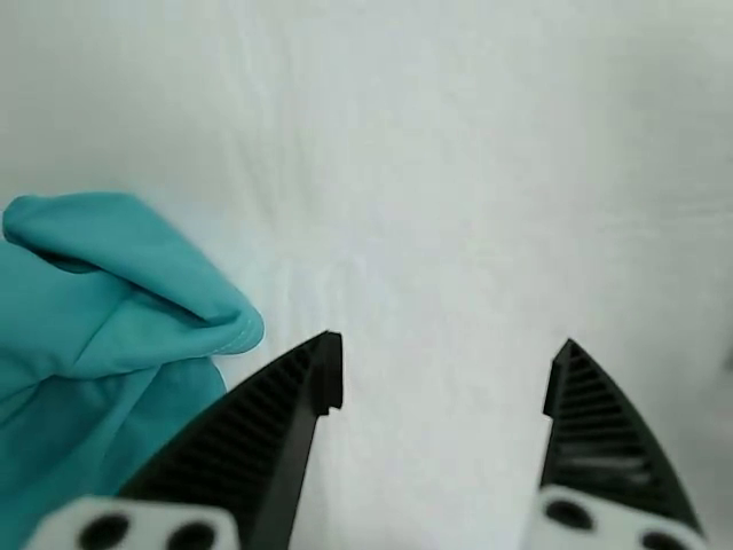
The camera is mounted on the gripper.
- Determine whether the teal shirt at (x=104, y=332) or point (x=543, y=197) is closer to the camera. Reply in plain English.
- Measured from the camera, the closer of the teal shirt at (x=104, y=332) and point (x=543, y=197) is the teal shirt at (x=104, y=332).
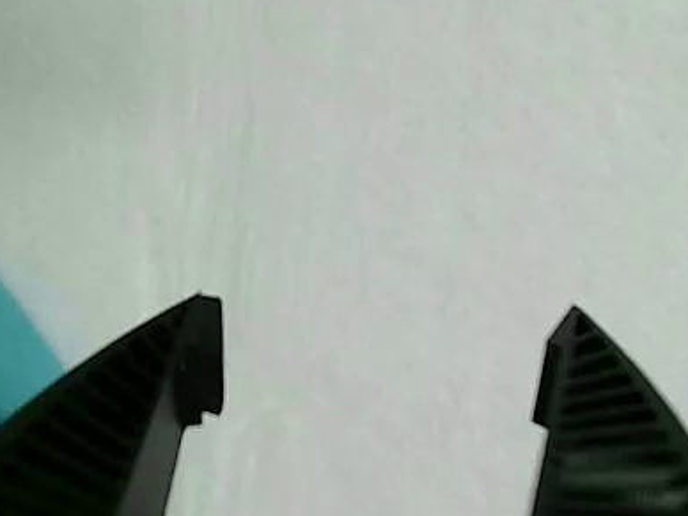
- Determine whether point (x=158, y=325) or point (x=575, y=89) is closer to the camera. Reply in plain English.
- Measured from the camera, the closer of point (x=158, y=325) and point (x=575, y=89) is point (x=158, y=325).
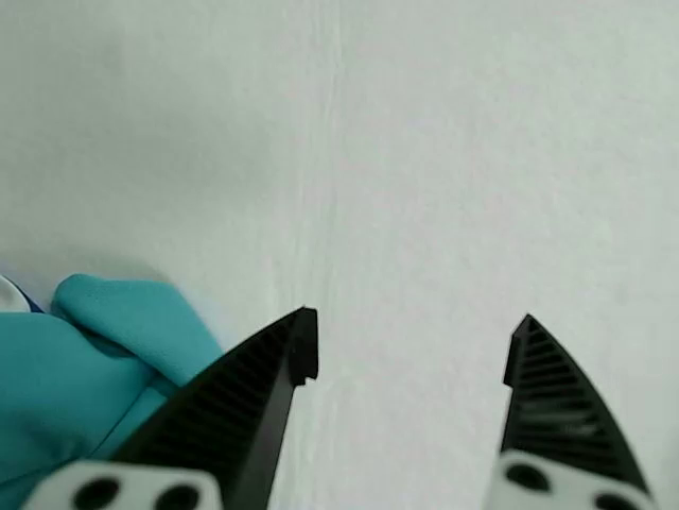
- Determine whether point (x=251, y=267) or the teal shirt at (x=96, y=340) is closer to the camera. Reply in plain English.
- Measured from the camera, the closer of point (x=251, y=267) and the teal shirt at (x=96, y=340) is the teal shirt at (x=96, y=340).
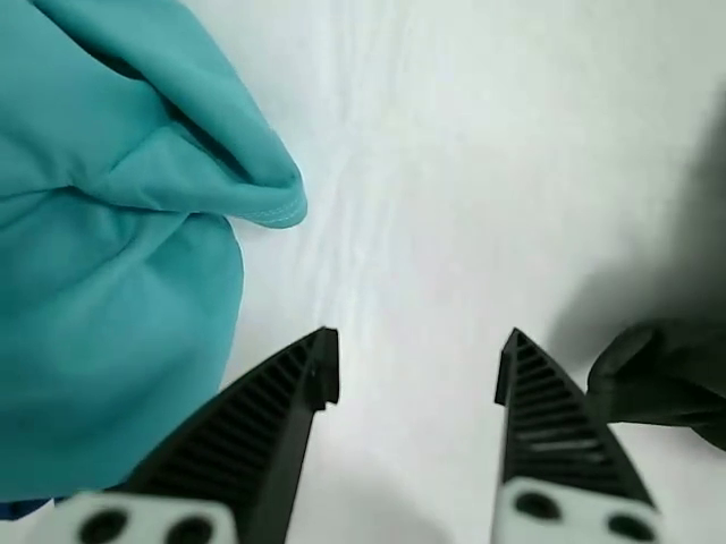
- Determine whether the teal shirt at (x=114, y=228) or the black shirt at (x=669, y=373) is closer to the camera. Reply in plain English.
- Measured from the camera, the closer of the teal shirt at (x=114, y=228) and the black shirt at (x=669, y=373) is the teal shirt.
